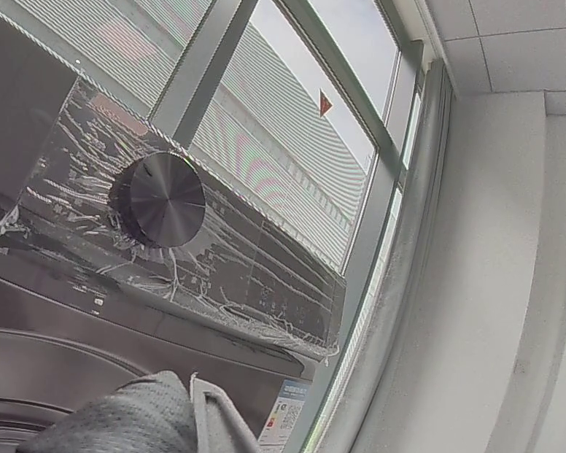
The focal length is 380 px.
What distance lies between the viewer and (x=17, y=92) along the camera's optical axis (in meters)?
0.15

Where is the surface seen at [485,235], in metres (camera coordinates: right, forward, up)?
(1.330, 2.457, -0.076)

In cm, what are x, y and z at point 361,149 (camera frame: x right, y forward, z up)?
(46.5, 222.5, 43.5)

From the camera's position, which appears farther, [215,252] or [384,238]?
[384,238]

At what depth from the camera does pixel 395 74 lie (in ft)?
8.41

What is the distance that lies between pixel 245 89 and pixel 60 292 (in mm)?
1316

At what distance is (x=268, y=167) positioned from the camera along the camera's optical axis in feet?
5.16

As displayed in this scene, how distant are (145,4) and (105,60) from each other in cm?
24.6

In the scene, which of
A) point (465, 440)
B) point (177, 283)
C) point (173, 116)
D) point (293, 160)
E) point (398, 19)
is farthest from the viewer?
point (398, 19)

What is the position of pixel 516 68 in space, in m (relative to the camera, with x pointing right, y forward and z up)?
(1.734, 2.491, 1.059)

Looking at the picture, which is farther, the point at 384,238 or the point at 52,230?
the point at 384,238

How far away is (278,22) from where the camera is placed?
1467 mm

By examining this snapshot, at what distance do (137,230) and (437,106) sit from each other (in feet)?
9.21

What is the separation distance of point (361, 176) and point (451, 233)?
803mm

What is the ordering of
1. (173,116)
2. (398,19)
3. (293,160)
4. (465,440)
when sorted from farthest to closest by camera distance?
(398,19) > (465,440) > (293,160) > (173,116)

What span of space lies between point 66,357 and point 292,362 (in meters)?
0.24

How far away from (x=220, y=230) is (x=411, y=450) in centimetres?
244.7

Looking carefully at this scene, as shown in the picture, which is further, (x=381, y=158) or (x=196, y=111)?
(x=381, y=158)

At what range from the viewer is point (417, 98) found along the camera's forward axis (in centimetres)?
265.0

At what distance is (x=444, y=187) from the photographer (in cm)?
269.6

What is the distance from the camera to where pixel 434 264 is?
252.2 centimetres

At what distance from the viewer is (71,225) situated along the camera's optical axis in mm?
176

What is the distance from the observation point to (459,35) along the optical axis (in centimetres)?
242.2
